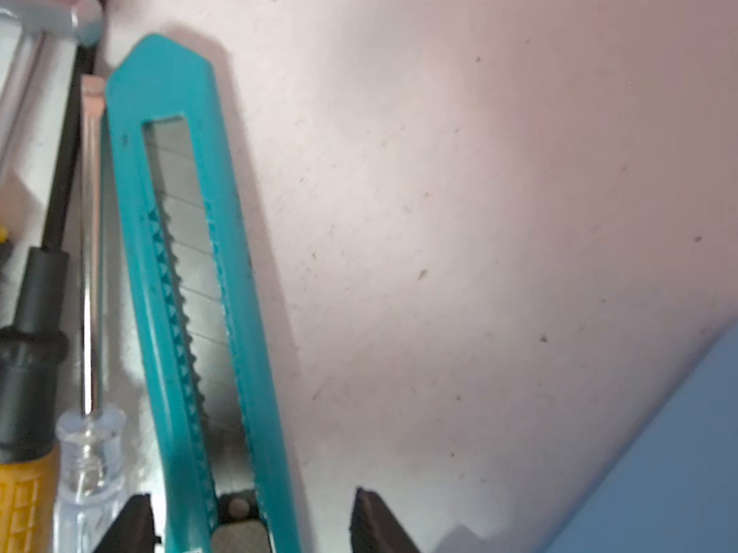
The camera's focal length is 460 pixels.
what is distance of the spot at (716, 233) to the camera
about 0.142 m

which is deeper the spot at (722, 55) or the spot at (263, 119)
the spot at (722, 55)

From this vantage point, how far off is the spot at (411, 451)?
about 0.127 m

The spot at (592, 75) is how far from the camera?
about 0.125 m

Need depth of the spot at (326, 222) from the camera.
about 0.110 m

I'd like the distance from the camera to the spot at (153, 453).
about 0.106 m

